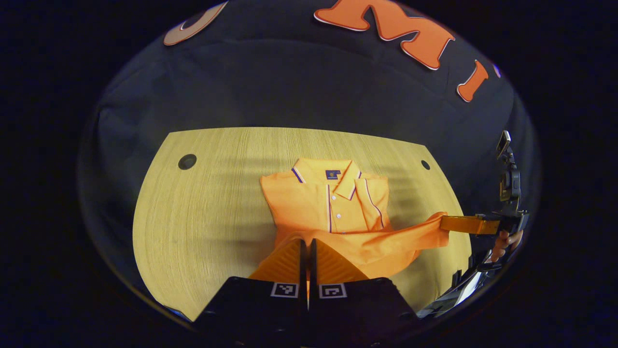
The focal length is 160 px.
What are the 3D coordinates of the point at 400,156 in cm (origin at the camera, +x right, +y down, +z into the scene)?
(35.5, -8.8, 49.8)

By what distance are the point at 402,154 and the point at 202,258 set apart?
0.71m

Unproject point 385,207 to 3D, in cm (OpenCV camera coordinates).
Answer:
(20.1, 8.5, 34.7)

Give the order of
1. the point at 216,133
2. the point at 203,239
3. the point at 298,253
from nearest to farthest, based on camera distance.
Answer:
the point at 298,253 < the point at 203,239 < the point at 216,133

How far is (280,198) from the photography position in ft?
1.04

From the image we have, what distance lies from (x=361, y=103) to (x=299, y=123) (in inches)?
8.04

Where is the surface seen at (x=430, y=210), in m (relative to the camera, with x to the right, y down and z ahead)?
(0.399, 0.122, 0.363)

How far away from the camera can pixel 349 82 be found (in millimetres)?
316

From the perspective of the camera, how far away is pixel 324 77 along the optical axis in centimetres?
30.0

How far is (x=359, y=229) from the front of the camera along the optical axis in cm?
30.4

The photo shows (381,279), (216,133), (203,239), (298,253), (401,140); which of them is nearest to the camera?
(381,279)

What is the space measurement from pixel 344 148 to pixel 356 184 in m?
0.15

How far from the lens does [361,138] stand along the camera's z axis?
512 millimetres

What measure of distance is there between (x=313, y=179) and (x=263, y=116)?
0.25 m

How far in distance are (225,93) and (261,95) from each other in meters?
0.10

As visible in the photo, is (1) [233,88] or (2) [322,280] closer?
(2) [322,280]

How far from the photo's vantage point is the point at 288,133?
1.496 feet

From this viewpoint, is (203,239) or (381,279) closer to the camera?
(381,279)

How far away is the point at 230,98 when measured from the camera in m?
0.31

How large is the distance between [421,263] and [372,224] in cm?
20.7

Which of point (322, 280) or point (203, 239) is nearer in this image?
point (322, 280)

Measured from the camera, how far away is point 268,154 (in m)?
0.40

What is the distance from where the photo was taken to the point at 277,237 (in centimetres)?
27.1
